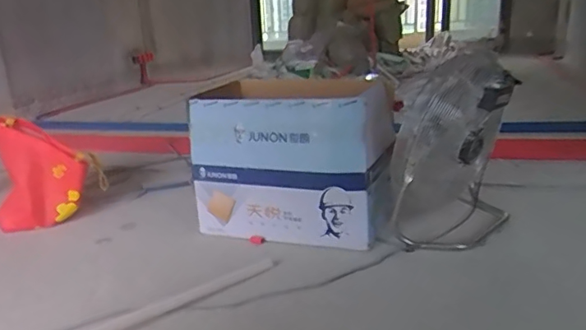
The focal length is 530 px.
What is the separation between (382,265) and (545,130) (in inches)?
62.51

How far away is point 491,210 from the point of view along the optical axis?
64.36 inches

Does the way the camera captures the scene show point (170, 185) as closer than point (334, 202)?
No

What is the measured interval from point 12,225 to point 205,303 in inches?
34.62

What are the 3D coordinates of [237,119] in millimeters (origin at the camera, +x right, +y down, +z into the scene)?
(-153, -123, 1451)

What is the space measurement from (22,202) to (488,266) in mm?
1397

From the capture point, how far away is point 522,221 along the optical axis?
161.3 cm

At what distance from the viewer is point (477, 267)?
134.5 cm

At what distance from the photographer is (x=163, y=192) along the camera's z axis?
2.031 m

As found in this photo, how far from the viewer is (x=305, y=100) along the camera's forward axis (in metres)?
1.388

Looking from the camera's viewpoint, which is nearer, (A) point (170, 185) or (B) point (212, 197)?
(B) point (212, 197)

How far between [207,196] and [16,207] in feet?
2.174

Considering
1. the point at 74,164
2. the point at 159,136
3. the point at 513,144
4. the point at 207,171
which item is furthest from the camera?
the point at 159,136

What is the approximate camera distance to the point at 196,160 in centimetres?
151.3

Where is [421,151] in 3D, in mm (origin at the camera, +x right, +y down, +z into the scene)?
(347, -34, 1482)

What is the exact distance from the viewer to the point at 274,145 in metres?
1.423

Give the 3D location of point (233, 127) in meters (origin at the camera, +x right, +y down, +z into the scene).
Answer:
(-0.166, -0.104, 1.464)

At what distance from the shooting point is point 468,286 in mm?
1283

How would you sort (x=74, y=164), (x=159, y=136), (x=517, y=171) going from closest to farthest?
(x=74, y=164)
(x=517, y=171)
(x=159, y=136)

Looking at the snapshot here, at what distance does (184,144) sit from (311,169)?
137.6 centimetres

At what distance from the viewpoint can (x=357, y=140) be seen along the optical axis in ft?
4.491

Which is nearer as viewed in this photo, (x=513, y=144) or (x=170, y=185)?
(x=170, y=185)

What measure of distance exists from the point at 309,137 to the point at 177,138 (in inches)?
56.70
